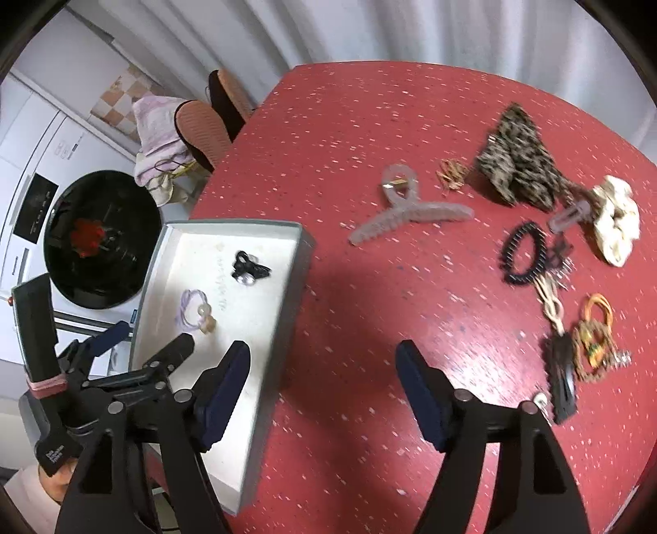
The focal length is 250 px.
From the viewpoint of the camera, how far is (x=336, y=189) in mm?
248

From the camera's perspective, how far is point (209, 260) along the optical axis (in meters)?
0.28

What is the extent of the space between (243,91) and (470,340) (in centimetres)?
76.7

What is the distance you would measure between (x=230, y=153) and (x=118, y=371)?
1.04 meters

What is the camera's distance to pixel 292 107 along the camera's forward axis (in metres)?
0.32

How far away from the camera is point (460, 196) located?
201 millimetres

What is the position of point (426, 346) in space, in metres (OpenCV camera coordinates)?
(0.082, 0.051, 0.181)

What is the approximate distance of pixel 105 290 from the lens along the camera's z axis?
2.200 feet

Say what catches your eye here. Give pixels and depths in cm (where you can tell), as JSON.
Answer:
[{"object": "red worktop", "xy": [369, 123], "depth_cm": 26.0}, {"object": "gold clip", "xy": [451, 175], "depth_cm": 20.5}, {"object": "leopard-print bow", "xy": [517, 164], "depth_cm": 15.8}, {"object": "black clip", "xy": [560, 374]}, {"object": "black spiral tie", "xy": [524, 253]}, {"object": "cream scrunchie", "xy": [616, 217]}]

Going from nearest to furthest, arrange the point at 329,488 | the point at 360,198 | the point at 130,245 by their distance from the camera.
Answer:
1. the point at 329,488
2. the point at 360,198
3. the point at 130,245

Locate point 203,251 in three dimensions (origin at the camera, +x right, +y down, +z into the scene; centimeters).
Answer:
(-14.4, -3.6, 28.4)

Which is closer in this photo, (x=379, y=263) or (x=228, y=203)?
(x=379, y=263)

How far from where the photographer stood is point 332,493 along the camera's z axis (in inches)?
6.60

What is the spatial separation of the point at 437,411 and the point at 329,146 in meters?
0.28

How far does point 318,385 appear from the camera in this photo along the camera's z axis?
0.663 ft

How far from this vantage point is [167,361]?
146mm

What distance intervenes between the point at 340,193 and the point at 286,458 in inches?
10.37

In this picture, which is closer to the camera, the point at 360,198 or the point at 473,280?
the point at 473,280
